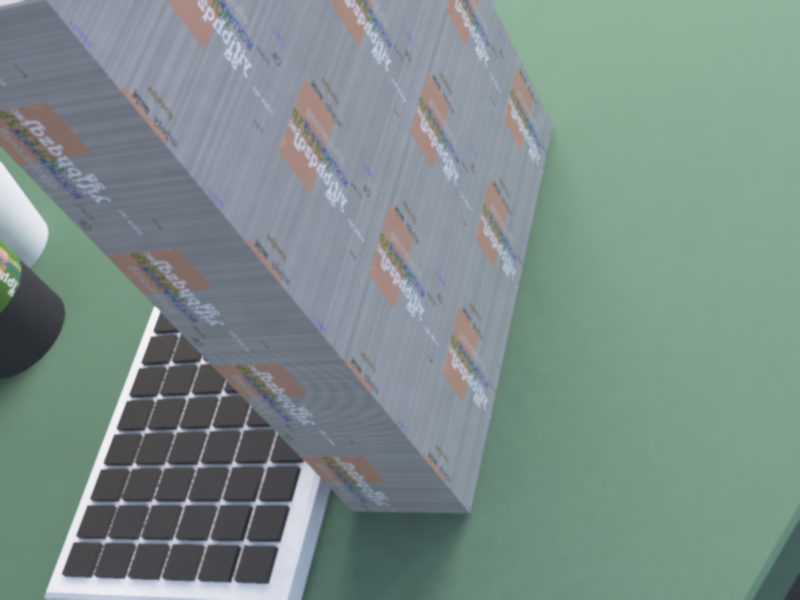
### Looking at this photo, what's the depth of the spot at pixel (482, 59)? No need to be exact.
57cm

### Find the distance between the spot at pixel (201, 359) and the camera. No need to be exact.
63cm

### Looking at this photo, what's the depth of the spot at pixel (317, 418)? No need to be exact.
49cm

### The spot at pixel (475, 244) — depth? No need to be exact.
55cm

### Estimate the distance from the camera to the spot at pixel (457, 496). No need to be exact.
52cm

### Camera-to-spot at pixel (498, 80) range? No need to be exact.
59cm

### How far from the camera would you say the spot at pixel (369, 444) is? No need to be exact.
50cm

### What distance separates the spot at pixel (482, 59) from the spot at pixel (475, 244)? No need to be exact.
9cm

